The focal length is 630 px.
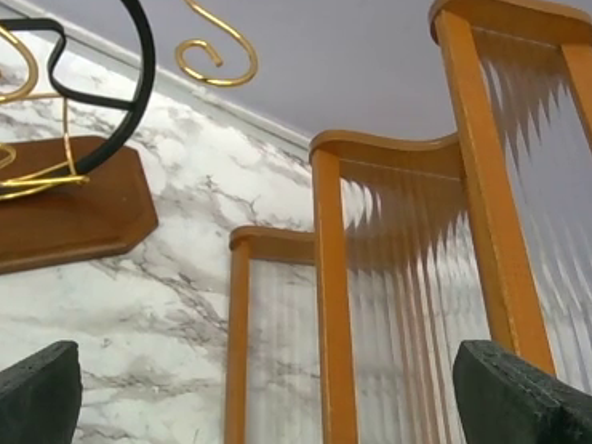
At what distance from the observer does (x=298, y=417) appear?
0.52 metres

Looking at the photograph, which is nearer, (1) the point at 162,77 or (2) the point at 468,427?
(2) the point at 468,427

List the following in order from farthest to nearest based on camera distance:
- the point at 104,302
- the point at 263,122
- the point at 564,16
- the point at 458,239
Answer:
the point at 263,122 → the point at 458,239 → the point at 104,302 → the point at 564,16

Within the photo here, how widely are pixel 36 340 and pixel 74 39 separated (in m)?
0.37

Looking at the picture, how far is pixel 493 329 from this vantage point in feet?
0.90

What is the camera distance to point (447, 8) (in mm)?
386

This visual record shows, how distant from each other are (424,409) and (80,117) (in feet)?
1.46

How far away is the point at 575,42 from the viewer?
406 millimetres

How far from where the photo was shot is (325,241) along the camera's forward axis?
1.435 ft

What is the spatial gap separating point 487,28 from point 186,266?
0.33 metres

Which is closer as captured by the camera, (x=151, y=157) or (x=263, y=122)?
(x=151, y=157)

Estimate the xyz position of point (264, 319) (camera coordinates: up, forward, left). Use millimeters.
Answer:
(-89, 569, 28)

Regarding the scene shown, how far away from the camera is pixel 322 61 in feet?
2.15

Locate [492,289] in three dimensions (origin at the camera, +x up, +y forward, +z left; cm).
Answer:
(-3.0, 28.1, -8.8)

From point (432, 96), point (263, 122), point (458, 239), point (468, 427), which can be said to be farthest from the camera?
point (263, 122)

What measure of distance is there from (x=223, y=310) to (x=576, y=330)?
342mm

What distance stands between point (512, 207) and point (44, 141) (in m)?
0.47

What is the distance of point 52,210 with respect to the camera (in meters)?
0.57

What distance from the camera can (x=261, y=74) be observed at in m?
0.69

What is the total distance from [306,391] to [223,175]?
24.3 centimetres

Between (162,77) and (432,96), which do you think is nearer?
(432,96)

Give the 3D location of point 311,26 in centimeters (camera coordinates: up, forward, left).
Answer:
(18.9, 63.2, -1.5)

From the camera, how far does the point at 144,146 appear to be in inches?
25.77
